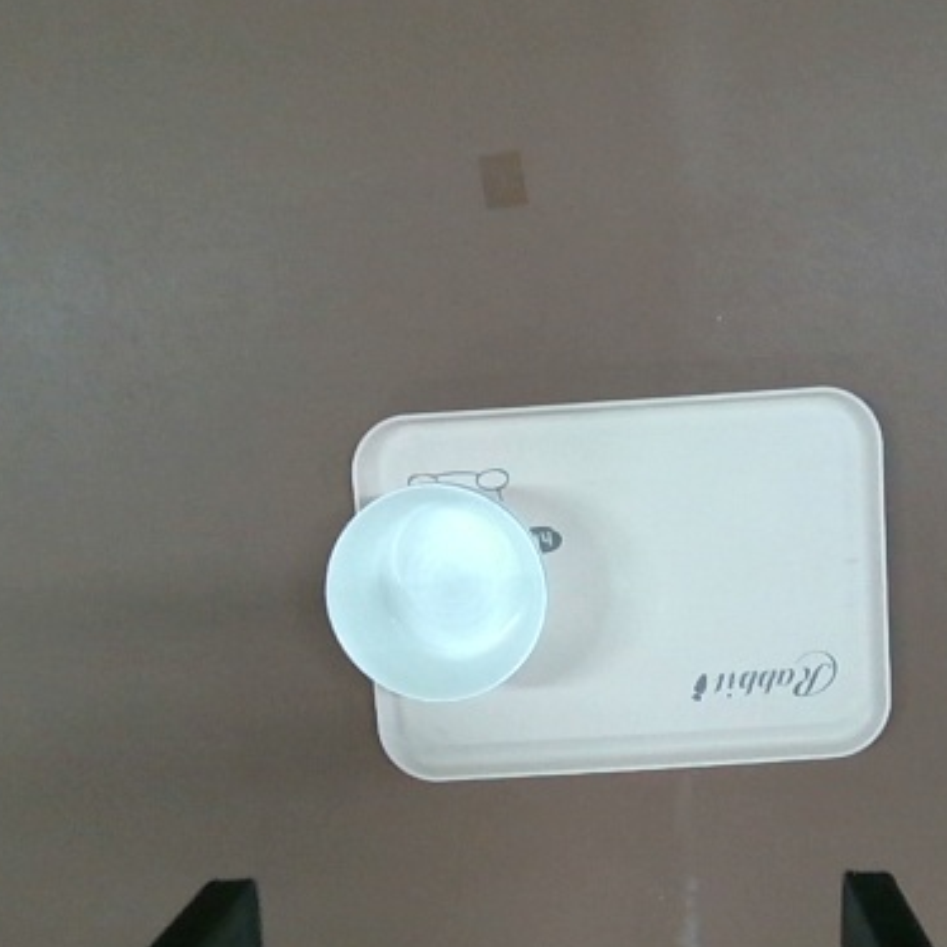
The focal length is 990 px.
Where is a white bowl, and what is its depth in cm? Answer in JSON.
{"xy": [434, 586], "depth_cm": 56.9}
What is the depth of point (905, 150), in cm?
54.8
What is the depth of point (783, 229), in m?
0.555
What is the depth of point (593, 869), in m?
0.609
